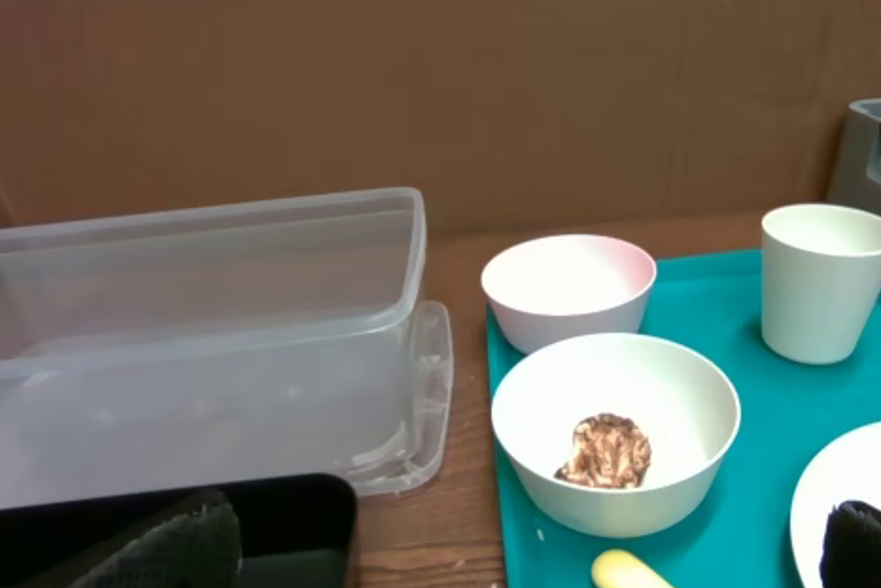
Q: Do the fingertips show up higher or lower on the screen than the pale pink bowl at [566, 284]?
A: lower
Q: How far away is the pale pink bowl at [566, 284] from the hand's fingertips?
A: 0.380 meters
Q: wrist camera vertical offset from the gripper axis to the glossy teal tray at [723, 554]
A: down 0.148 meters
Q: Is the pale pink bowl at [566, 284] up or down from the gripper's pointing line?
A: down
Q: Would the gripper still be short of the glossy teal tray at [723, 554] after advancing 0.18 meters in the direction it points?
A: no
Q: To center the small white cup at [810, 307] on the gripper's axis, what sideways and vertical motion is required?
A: right 0.164 meters and down 0.087 meters
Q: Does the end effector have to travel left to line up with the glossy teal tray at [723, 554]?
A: no
